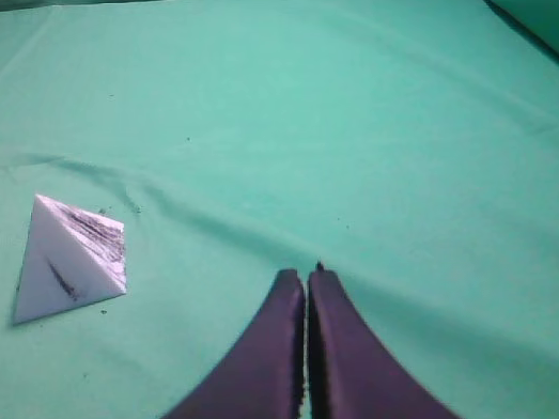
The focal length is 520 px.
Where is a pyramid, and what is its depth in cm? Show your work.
Position in the image: (74, 260)
Endpoints: (24, 258), (125, 277)
Apparent size = √((125 − 24)² + (277 − 258)²) = 103 px
Actual size ≈ 6.6 cm
Distance = focal length × actual size ÷ apparent size = 520 × 6.6 ÷ 103 = 33.3 cm
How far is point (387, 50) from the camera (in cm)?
52.2
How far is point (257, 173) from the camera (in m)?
0.39
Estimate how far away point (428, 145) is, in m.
0.40
